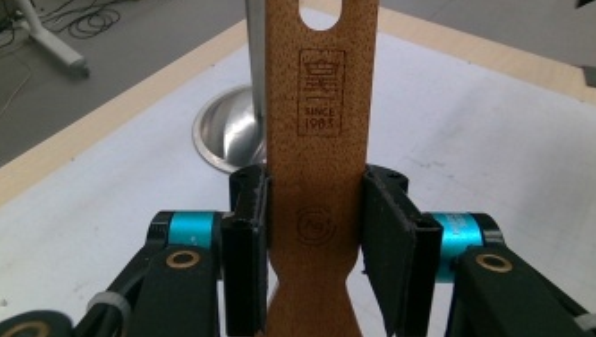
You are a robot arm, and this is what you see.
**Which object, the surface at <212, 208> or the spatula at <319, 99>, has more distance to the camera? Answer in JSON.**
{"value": "surface at <212, 208>"}

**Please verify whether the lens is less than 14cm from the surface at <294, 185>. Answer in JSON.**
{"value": true}

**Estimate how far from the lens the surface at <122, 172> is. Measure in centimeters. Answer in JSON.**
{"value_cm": 36.7}

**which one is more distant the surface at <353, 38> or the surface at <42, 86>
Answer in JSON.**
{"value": "surface at <42, 86>"}

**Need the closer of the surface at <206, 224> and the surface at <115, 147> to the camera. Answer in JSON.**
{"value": "surface at <206, 224>"}

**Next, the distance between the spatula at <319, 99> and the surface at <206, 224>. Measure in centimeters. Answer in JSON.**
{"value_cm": 3.8}

